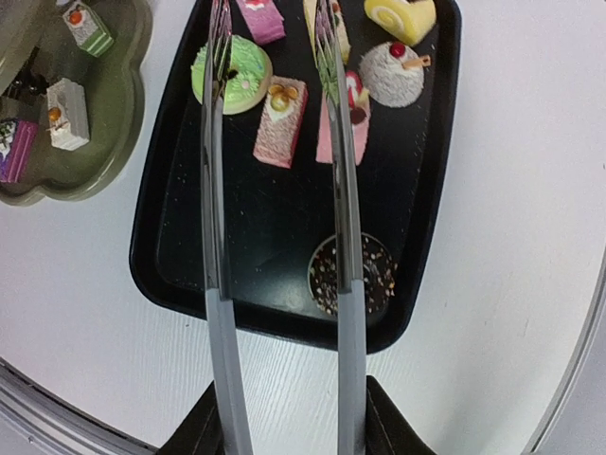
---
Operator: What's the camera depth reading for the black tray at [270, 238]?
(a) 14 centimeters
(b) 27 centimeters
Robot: b
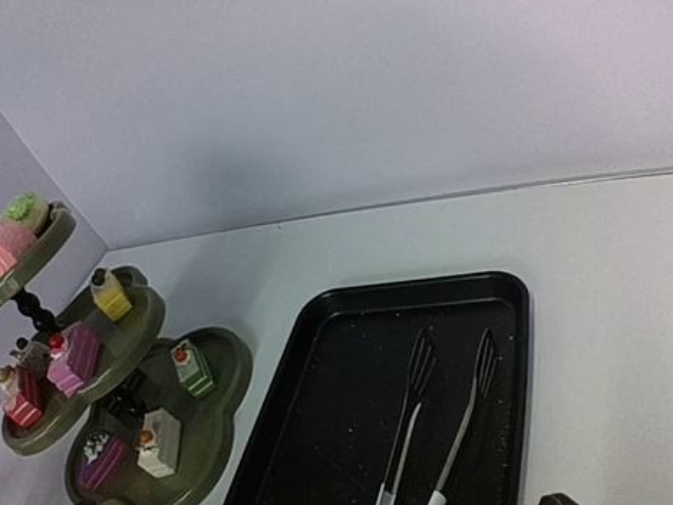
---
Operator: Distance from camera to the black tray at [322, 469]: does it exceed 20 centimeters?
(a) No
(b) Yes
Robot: b
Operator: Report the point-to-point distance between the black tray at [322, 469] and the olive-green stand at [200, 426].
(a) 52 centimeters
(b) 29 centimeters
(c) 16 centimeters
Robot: c
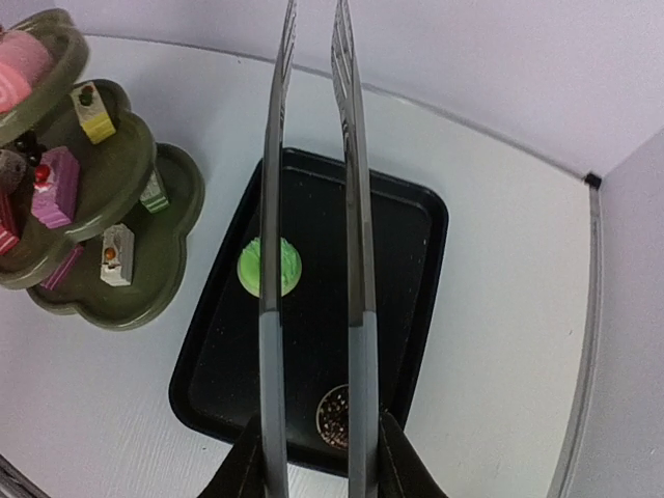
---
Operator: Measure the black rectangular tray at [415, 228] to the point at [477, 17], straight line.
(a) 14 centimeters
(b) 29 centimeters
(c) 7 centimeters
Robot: b
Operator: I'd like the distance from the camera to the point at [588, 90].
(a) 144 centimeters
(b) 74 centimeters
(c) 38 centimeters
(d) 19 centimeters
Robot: c
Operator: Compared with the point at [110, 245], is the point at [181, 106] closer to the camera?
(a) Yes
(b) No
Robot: b
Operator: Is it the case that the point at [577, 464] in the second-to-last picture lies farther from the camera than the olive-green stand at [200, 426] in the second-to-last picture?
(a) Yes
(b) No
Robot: b
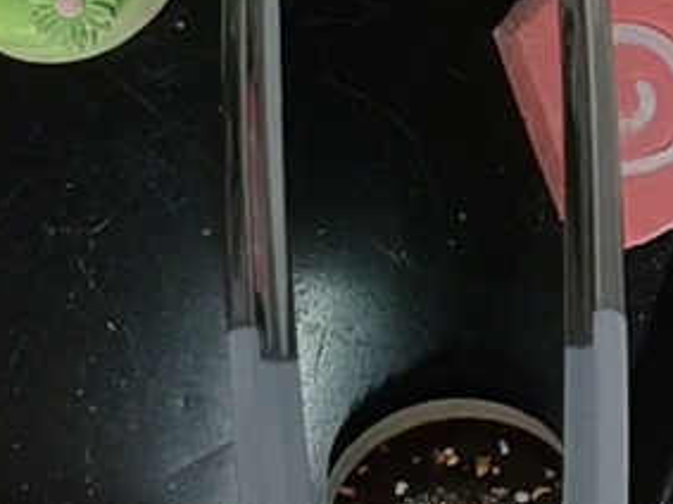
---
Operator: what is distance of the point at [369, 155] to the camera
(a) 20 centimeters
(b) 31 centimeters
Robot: a
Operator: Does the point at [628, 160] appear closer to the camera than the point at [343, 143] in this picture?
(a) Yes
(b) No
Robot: a
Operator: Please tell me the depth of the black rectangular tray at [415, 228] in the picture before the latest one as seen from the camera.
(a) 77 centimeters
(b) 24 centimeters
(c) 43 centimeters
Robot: c
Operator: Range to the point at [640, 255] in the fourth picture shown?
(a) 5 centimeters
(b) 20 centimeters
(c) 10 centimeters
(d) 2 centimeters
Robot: b
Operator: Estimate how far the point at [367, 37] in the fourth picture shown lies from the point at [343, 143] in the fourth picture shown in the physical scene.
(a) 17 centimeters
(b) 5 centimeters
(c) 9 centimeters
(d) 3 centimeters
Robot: d
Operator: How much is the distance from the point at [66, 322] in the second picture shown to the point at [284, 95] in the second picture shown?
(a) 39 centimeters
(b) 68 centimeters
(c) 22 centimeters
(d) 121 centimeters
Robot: a
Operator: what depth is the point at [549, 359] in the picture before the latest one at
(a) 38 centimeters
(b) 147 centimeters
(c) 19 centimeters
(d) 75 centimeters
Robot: a
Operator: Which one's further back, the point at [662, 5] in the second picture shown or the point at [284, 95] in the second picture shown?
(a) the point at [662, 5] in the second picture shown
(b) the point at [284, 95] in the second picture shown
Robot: b
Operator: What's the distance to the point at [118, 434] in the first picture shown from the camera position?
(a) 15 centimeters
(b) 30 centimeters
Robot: b
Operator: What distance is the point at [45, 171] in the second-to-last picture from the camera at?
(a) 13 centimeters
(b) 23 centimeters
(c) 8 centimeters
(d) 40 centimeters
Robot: b
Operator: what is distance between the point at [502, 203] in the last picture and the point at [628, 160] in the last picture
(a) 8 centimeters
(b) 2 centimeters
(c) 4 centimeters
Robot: c
